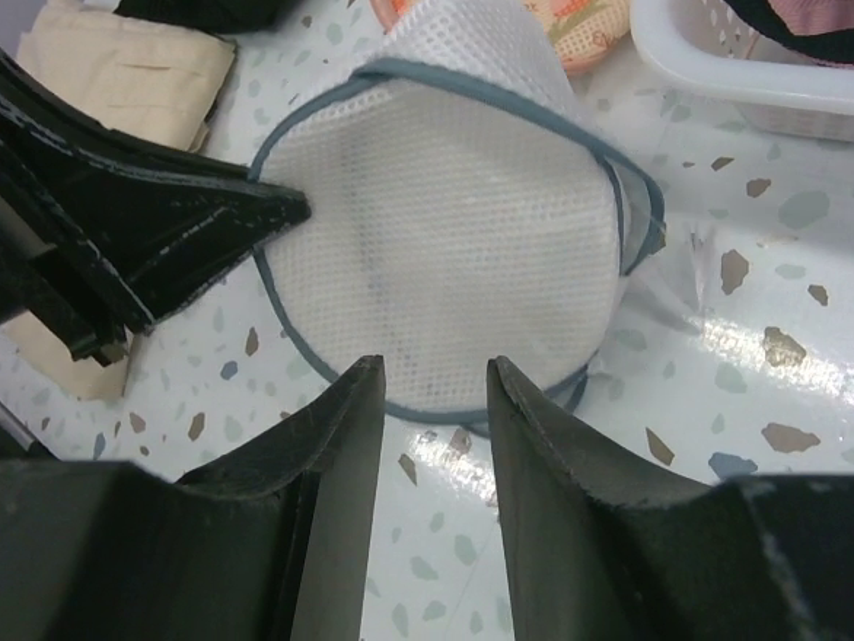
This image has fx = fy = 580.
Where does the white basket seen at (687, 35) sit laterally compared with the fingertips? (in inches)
right by 3 inches
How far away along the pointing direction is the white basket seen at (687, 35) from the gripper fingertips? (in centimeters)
11 centimeters
